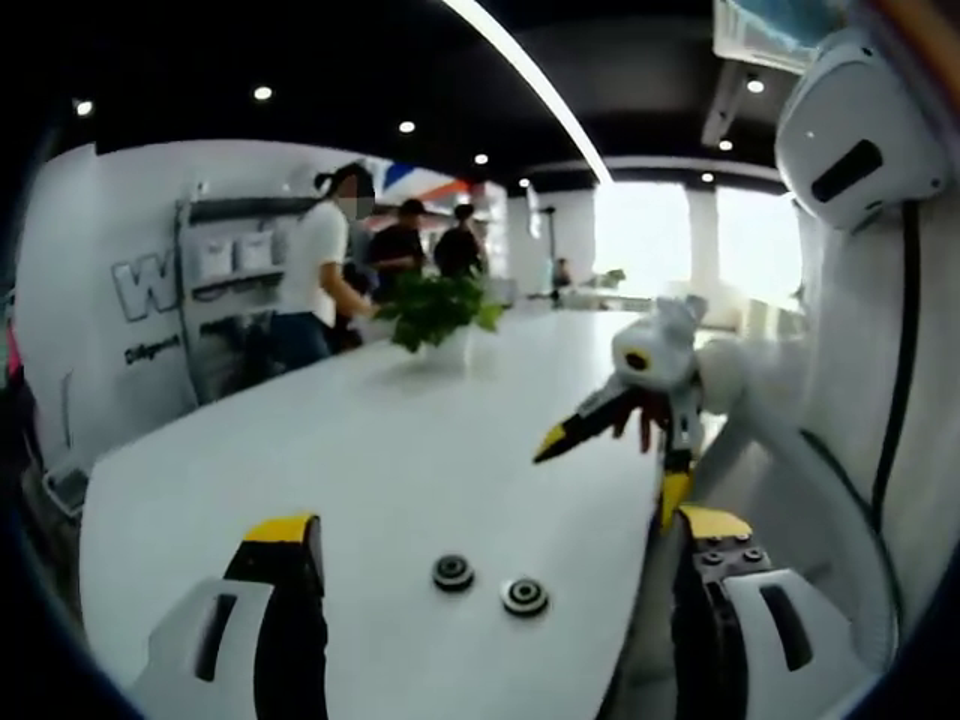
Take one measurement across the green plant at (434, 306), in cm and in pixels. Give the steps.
Physical span ≈ 28.7 cm
Endpoints: (387, 319), (484, 293)
Span in the image = √((484 - 387)² + (319 - 293)²) = 100 px
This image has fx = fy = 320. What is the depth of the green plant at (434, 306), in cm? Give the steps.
Depth = focal length × physical span / span in the image = 320 × 28.7 / 100 = 91.8 cm
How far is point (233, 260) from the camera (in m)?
1.47
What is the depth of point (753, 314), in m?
3.19
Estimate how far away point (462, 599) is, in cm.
25.1
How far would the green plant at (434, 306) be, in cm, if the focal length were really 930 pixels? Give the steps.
Depth = focal length × physical span / span in the image = 930 × 28.7 / 100 = 266.9 cm
